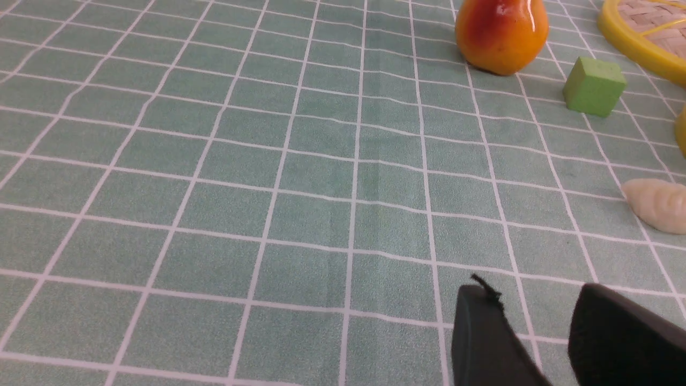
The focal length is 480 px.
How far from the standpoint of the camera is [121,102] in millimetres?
328

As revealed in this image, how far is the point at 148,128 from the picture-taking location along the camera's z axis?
12.37 inches

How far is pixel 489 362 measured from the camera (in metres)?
0.086

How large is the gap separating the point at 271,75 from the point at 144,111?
0.337 ft

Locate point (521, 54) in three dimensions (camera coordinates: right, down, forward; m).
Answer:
(0.149, -0.123, 0.413)

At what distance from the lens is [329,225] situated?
281 mm

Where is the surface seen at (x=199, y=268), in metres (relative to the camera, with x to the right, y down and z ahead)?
(-0.075, 0.035, 0.246)

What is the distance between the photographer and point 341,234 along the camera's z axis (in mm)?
278

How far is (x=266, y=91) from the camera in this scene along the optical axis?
365 mm

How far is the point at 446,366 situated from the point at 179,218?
0.159 m

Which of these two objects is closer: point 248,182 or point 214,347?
point 214,347

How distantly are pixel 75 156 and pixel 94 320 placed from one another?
0.115 m

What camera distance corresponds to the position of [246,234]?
0.874ft

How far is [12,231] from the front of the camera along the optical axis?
24.3 centimetres

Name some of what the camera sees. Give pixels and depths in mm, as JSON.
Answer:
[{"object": "dumpling", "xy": [657, 205], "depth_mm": 325}]

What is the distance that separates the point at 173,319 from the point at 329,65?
0.844ft

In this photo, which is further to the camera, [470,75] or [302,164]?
[470,75]

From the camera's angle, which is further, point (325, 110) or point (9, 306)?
point (325, 110)
